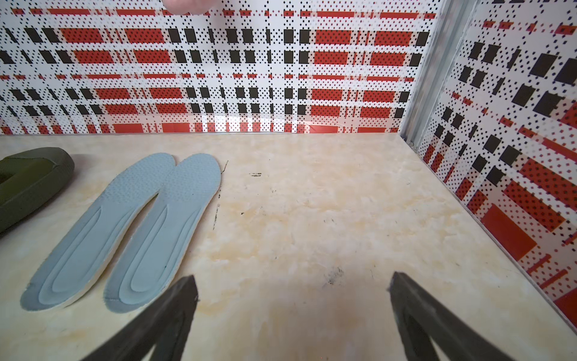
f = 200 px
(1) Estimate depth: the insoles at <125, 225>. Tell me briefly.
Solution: 26.0 centimeters.
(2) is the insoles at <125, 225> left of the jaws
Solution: Yes
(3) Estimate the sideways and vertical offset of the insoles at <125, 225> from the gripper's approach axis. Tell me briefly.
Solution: It's 21.5 centimeters to the left and 7.9 centimeters down.
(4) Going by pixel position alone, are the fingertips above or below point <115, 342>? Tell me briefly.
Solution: The fingertips appear above point <115, 342> in the photo.
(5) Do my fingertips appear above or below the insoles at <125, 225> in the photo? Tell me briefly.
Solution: The fingertips appear below the insoles at <125, 225> in the photo.
